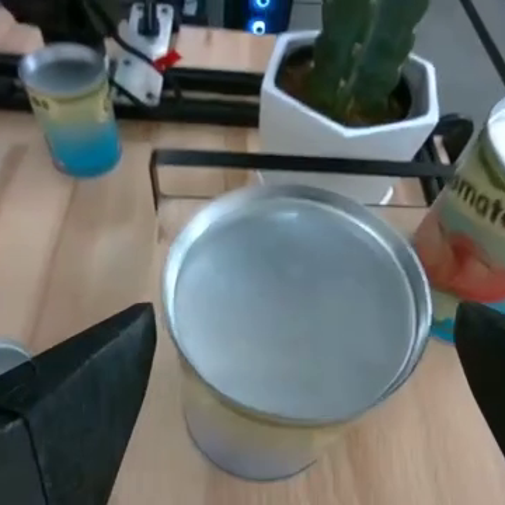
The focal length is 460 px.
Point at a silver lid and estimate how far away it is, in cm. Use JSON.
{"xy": [62, 70], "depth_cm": 37.6}
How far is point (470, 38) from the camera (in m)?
2.24
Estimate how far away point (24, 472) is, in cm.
5.9
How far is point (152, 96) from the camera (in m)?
0.48
